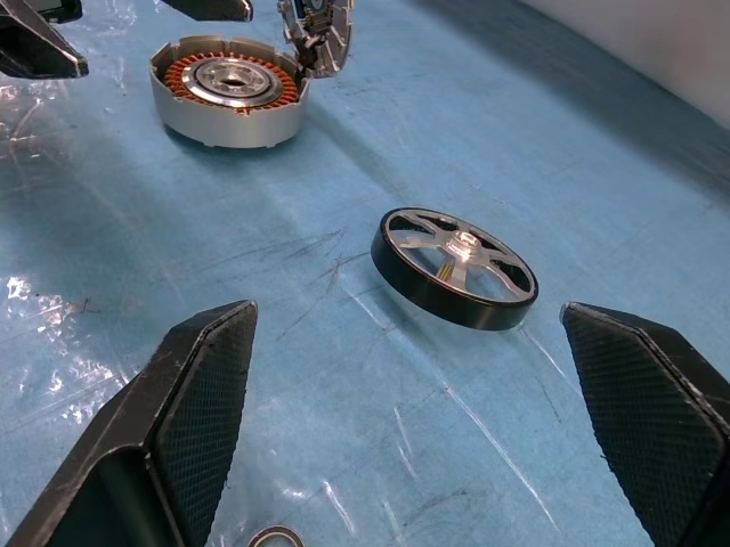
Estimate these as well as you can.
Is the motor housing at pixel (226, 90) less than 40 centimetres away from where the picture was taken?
yes
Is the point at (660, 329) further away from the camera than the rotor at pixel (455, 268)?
no
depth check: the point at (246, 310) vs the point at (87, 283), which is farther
point at (87, 283)
